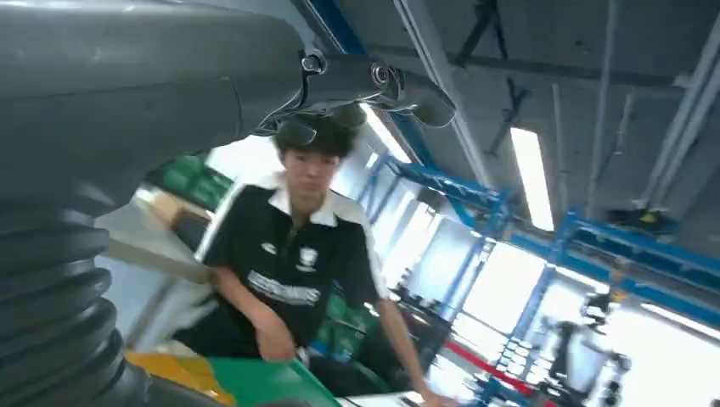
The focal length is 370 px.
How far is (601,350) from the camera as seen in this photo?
2.089 m
